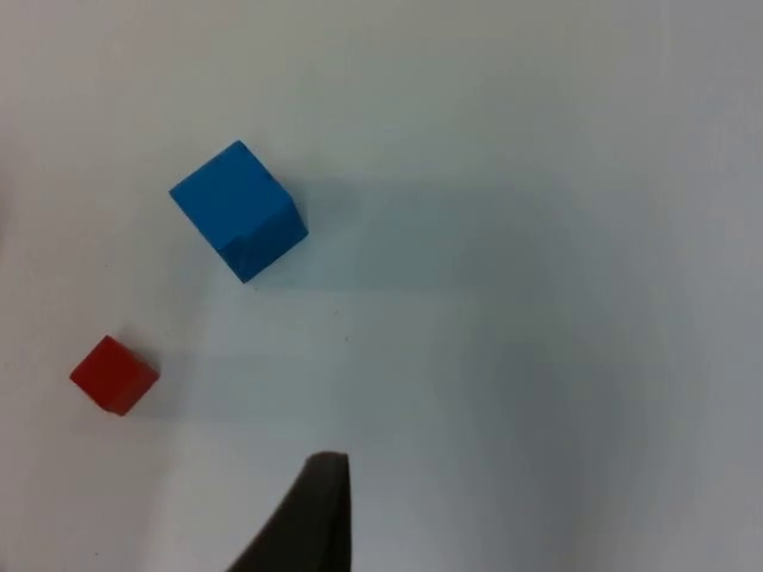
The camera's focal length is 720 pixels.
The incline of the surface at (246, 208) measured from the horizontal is 1 degree.
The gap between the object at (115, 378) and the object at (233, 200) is 0.068 m.
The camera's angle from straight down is 20 degrees.
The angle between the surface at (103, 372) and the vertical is 85 degrees.
